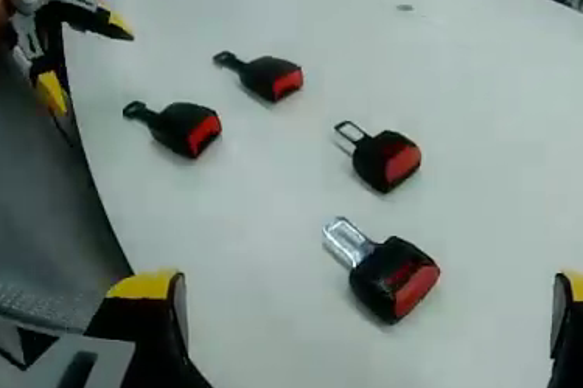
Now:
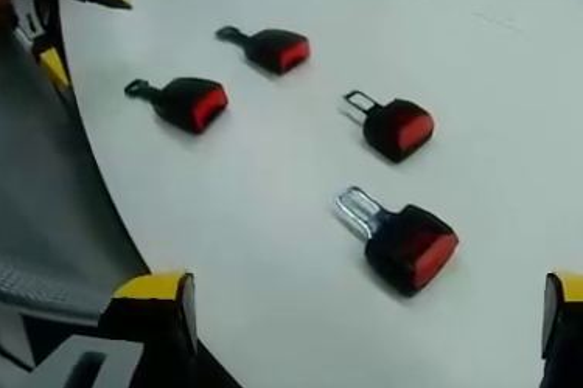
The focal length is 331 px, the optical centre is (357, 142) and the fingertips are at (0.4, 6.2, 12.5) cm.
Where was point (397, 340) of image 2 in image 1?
[379, 366]
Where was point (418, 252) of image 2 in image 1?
[400, 282]
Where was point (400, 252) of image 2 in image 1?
[383, 282]
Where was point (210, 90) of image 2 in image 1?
[205, 117]
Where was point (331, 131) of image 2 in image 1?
[321, 160]
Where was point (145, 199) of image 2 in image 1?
[141, 223]
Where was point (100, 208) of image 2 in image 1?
[97, 231]
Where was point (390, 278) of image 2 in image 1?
[374, 307]
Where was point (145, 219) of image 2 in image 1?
[140, 240]
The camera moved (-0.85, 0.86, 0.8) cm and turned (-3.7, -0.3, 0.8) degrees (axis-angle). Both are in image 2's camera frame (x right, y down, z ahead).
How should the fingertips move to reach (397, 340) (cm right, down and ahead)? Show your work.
Same point in image 1: (379, 366)
Lens distortion: too large to triangulate
Depth ≈ 18.2 cm
Right of the camera ≈ 2.5 cm
Down from the camera ≈ 12.6 cm
Offset = (right, down, depth) - fingertips = (2.5, 12.6, 18.2) - (0.4, 6.2, 12.5) = (2.1, 6.4, 5.7) cm
Between the fingers? no
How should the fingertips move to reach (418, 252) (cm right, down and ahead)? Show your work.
Same point in image 1: (400, 282)
Lens distortion: small
Corrected for the turn = (400, 282) rotated by (3.7, 0.3, -0.8) degrees = (402, 257)
Shift in x = 402 - 418 = -16 px
Pixels from centre = 402 - 357 = 45 px
Depth = (focal length × move right - pixels from centre × move ahead) / shift = (331 × (-0.85) - 45 × 0.8) / (-16) = (-281.35 - 36) / (-16) = -317.35 / (-16) = 19.8 cm
Right of the camera ≈ 3.9 cm
Down from the camera ≈ 6.9 cm
Offset = (right, down, depth) - fingertips = (3.9, 6.9, 19.8) - (0.4, 6.2, 12.5) = (3.5, 0.7, 7.3) cm
Between the fingers? no
